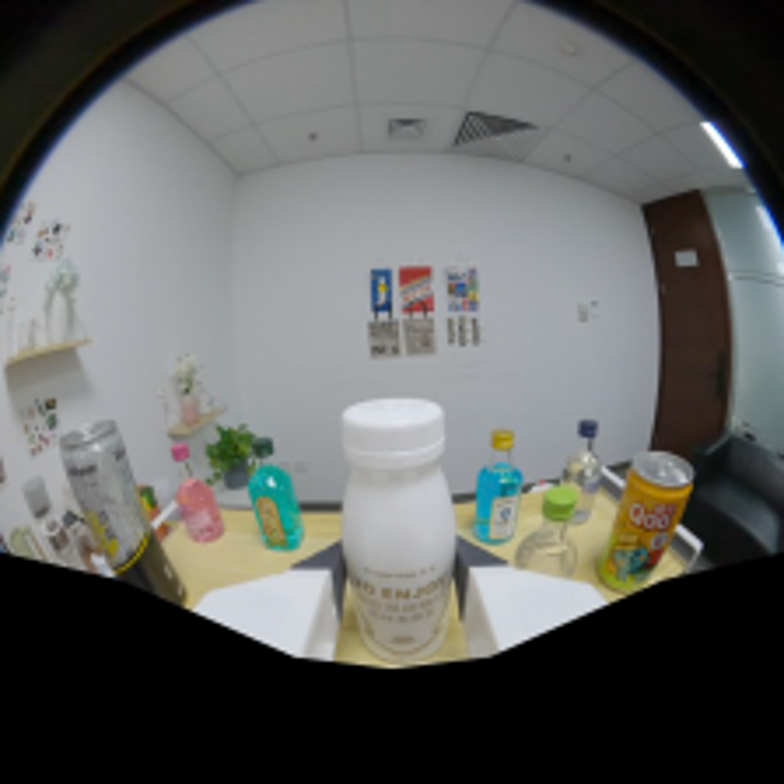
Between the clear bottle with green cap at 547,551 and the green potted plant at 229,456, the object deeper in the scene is the green potted plant.
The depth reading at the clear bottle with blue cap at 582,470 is 22 centimetres.
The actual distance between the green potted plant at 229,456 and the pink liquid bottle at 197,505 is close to 117 centimetres.
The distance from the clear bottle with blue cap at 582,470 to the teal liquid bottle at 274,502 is 26 centimetres.
